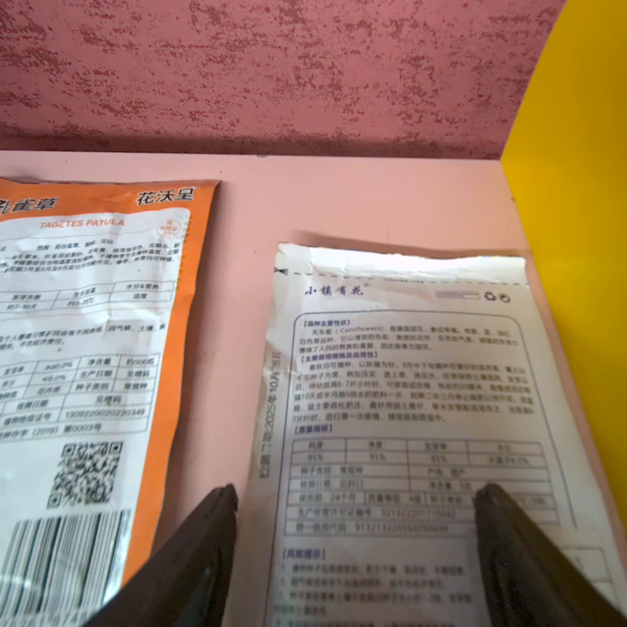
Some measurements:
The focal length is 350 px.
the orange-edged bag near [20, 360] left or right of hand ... left
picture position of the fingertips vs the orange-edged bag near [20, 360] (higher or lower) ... lower
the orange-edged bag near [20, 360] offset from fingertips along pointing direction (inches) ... 1.5
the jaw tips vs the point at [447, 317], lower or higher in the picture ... lower
